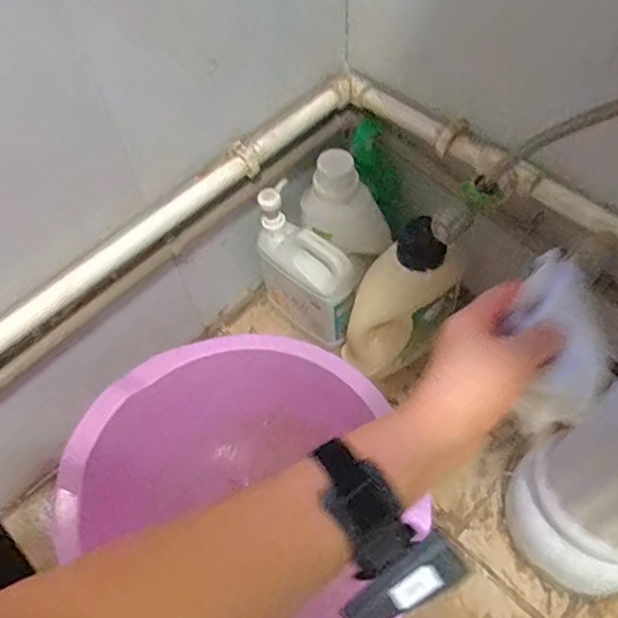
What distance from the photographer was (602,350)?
362 millimetres

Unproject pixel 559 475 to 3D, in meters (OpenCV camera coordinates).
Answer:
(0.262, 0.174, 0.588)

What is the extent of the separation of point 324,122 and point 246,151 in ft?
0.407

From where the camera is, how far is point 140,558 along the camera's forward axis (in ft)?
0.899

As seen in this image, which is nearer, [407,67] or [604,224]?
[604,224]

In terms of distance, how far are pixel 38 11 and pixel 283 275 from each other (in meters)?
0.408

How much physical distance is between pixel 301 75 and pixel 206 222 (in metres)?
0.204

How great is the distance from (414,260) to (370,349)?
0.138 meters

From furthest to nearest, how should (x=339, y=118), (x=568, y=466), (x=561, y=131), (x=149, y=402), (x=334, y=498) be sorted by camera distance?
(x=339, y=118) → (x=149, y=402) → (x=568, y=466) → (x=561, y=131) → (x=334, y=498)

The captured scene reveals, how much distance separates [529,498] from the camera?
2.150 ft

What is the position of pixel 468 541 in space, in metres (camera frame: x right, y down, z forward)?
(0.198, 0.289, 0.698)

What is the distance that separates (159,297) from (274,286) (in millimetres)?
168

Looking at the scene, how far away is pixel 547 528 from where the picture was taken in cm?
62.8

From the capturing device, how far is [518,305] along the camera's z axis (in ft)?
1.208

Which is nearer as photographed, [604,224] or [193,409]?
[604,224]

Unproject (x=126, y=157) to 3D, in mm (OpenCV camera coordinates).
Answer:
(-184, -153, 569)

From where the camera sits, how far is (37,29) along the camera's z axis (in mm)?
432

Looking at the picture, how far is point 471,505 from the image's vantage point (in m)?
0.724

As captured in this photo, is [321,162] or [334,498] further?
[321,162]

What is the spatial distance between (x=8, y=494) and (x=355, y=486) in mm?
589

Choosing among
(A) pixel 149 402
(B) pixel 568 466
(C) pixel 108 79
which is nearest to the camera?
(C) pixel 108 79

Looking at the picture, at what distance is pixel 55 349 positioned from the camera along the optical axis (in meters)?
0.624

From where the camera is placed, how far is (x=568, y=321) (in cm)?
36.3
